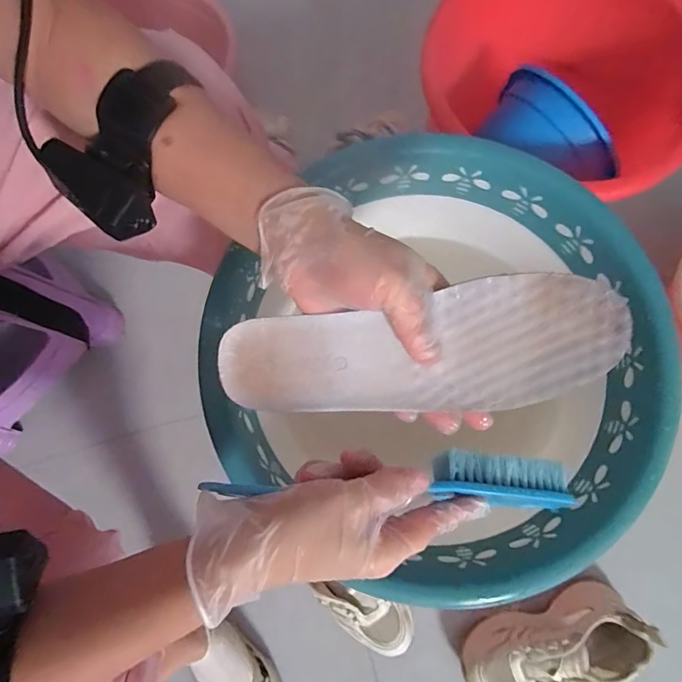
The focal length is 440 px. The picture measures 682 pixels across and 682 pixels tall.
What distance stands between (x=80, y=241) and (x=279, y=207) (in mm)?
337

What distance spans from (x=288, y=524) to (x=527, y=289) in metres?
0.178

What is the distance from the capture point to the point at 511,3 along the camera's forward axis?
58.8 centimetres

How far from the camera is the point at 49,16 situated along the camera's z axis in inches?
9.54

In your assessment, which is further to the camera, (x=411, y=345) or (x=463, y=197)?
(x=463, y=197)

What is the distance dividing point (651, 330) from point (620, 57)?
43.2cm

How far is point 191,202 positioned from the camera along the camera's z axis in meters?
0.279

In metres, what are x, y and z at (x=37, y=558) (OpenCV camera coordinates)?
(-0.150, 0.107, 0.220)

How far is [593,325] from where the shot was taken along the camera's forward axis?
0.765ft

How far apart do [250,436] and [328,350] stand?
0.420 feet

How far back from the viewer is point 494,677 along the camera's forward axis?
1.914 ft

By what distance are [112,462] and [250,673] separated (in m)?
0.372

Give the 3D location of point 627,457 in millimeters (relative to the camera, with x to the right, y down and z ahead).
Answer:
(226, 92, 349)

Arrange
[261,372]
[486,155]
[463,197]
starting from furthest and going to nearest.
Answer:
[463,197], [486,155], [261,372]

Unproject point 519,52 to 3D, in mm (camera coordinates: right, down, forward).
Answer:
(254, -409, 631)

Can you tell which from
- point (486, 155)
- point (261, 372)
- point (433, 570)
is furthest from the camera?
point (486, 155)

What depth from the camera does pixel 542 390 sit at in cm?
25.1

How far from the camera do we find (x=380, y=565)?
0.251 metres

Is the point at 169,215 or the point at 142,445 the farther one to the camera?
the point at 142,445

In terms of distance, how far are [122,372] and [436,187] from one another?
57.9cm

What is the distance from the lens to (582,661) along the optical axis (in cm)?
54.0

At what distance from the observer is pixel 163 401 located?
72.6 cm
